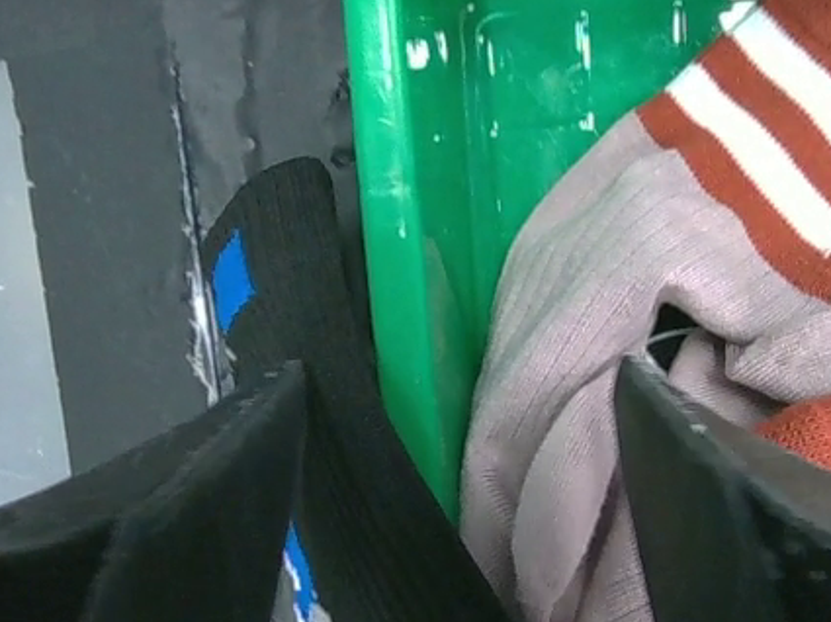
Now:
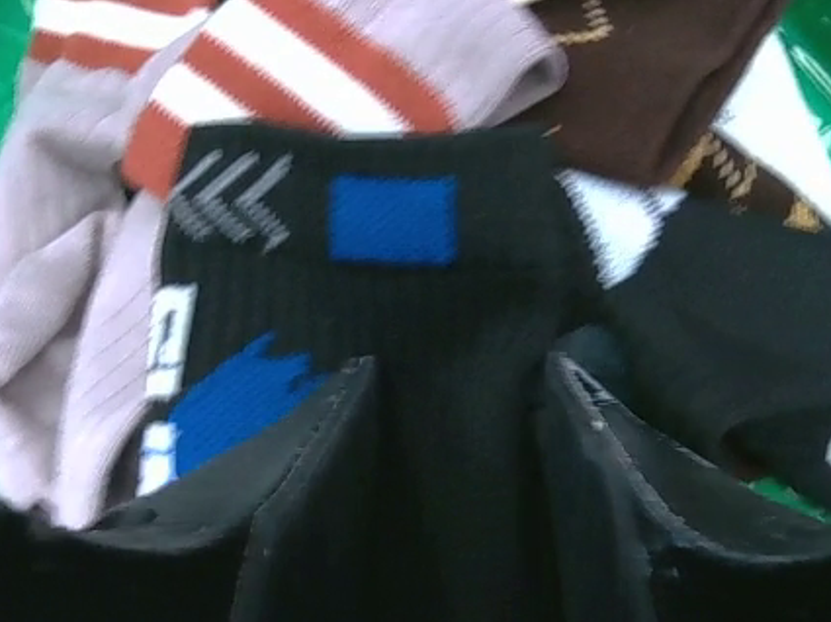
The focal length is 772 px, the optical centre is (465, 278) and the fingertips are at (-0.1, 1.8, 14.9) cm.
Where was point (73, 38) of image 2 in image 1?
[704, 137]
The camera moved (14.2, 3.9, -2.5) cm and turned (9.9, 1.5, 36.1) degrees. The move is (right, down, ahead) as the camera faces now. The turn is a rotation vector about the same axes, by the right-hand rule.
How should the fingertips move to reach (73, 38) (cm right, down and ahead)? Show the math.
Same point in image 1: (704, 137)
Lens distortion: small
With the camera's turn undone = (704, 137) rotated by (-9.9, -1.5, -36.1) degrees = (592, 161)
Shift in x = 592 - 73 = 519 px
Pixels from centre = 592 - 465 = 127 px
Depth = (focal length * move right - pixels from centre * move ahead) / shift = (772 * 14.2 - 127 * (-2.5)) / 519 = (10962.4 - (-317.5)) / 519 = 11279.9 / 519 = 21.7 cm
Right of the camera: about -11.1 cm
Down from the camera: about -6.9 cm
Offset = (right, down, depth) - fingertips = (-11.1, -6.9, 21.7) - (-0.1, 1.8, 14.9) = (-11.0, -8.7, 6.8) cm
Between the fingers? no
